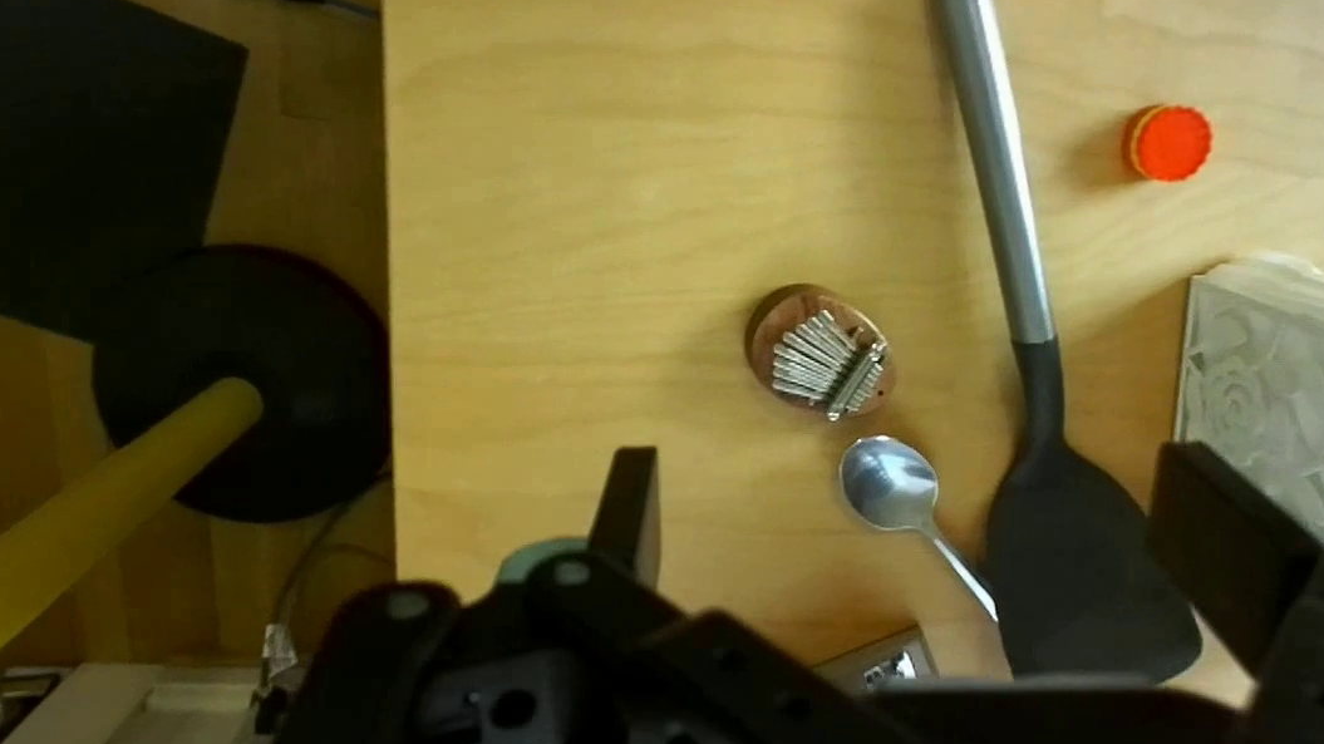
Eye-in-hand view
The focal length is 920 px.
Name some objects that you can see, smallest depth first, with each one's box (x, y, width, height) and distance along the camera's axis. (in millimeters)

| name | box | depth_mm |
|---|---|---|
| orange bottle cap | [1126, 104, 86, 78] | 391 |
| metal spoon | [838, 435, 160, 185] | 423 |
| black round base | [93, 246, 297, 277] | 1090 |
| black cable | [252, 469, 141, 265] | 1204 |

